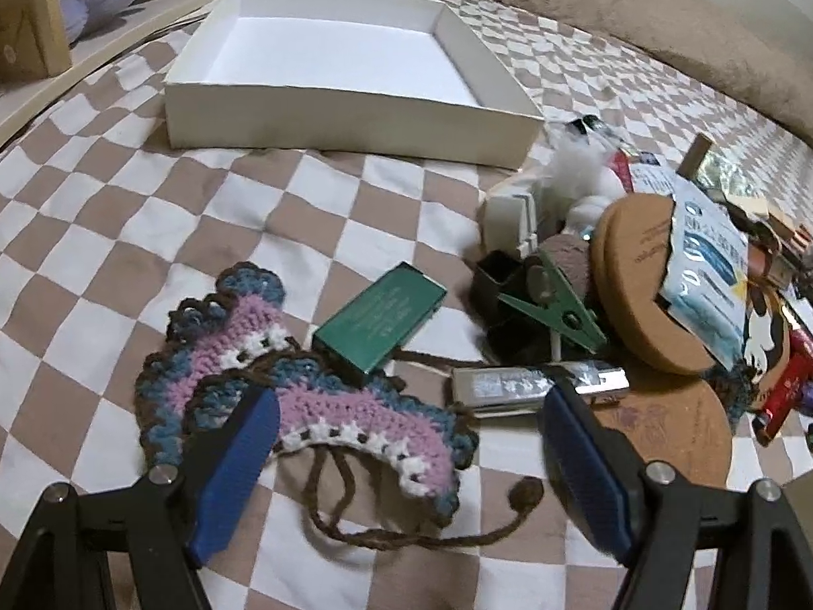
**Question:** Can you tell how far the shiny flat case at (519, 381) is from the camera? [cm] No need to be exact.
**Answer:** about 17 centimetres

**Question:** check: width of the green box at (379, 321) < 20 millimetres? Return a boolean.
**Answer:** false

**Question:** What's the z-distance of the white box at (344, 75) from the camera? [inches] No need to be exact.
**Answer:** about 14 inches

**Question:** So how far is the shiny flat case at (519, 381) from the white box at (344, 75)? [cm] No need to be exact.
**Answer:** about 32 centimetres

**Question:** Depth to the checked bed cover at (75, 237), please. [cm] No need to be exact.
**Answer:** about 17 centimetres

